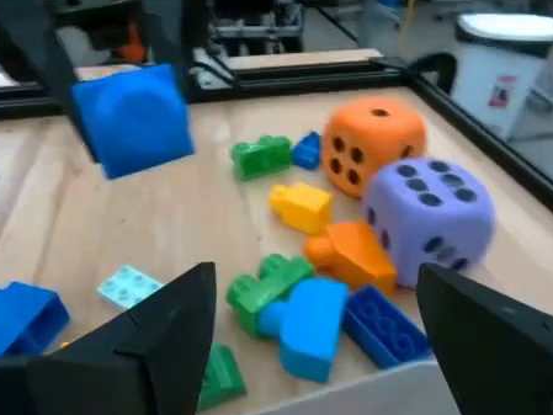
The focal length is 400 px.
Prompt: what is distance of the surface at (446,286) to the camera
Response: ~8.9 cm

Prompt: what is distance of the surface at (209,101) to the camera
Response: ~59.3 cm

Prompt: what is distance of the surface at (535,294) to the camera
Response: ~31.8 cm

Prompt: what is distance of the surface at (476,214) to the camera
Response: ~28.1 cm

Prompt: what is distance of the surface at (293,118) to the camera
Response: ~55.4 cm

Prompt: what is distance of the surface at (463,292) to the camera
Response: ~8.4 cm

